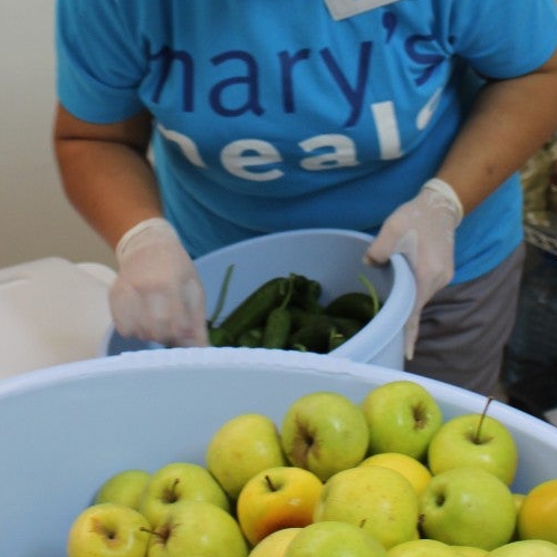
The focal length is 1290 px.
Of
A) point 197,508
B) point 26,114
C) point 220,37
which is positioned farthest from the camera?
point 26,114

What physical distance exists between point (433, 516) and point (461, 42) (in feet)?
2.23

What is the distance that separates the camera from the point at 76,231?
8.11 ft

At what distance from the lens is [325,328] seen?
1223mm

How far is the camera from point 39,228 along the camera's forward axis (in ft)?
7.93

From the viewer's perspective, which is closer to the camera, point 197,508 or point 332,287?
point 197,508

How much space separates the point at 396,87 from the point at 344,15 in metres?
0.10

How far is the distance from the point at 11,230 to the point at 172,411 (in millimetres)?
1491

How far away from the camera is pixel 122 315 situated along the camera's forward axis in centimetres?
119

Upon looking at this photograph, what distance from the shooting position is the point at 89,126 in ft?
4.71

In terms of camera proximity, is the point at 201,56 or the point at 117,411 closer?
the point at 117,411

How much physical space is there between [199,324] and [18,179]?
122cm

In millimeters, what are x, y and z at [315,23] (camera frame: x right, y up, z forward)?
(37, 253, 1284)

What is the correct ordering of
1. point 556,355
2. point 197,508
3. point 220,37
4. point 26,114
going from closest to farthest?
point 197,508, point 220,37, point 26,114, point 556,355

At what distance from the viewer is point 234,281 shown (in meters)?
1.36

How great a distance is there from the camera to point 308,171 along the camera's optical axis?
54.5 inches

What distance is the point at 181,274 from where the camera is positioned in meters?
1.24

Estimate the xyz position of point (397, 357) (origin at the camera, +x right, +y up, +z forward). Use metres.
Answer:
(0.10, -0.07, 1.12)

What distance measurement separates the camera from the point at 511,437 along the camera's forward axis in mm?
902

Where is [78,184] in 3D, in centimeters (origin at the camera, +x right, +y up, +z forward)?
(-22, 10, 143)

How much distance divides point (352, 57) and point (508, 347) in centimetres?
165

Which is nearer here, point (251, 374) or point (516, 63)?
point (251, 374)

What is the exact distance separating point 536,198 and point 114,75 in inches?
54.0
